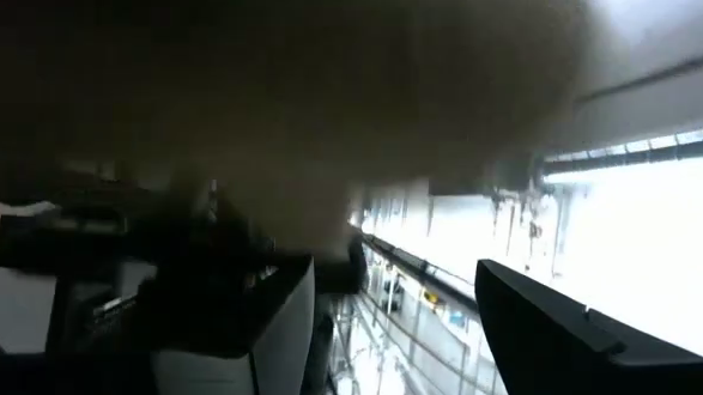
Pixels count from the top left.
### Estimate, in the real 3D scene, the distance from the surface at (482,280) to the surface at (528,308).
0.9 in

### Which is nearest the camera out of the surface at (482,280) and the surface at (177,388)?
the surface at (177,388)

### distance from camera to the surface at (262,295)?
3.1 in

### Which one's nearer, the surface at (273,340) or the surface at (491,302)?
the surface at (273,340)

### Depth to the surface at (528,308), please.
3.0 in

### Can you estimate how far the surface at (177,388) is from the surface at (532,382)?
2.7 in

